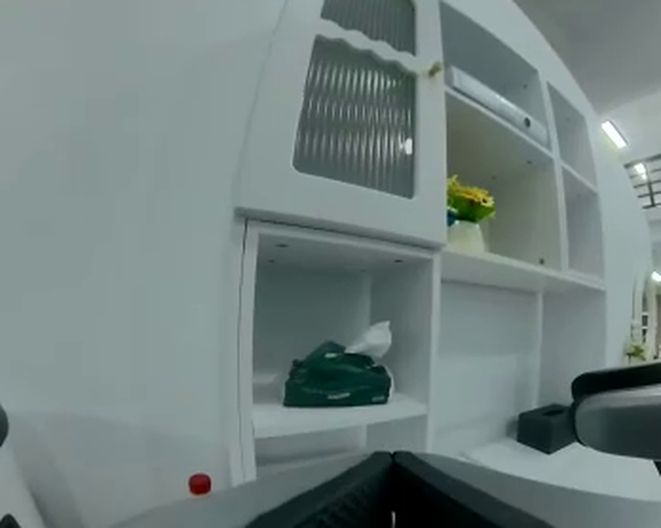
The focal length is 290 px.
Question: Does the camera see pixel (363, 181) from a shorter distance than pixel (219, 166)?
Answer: Yes.

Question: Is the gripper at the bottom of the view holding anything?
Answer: No, the gripper doesn't appear to be holding anything.

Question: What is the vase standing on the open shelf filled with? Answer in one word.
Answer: Flowers

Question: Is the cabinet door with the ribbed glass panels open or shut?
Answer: The cabinet door is shut.

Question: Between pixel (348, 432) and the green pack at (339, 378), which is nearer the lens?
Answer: green pack at (339, 378)

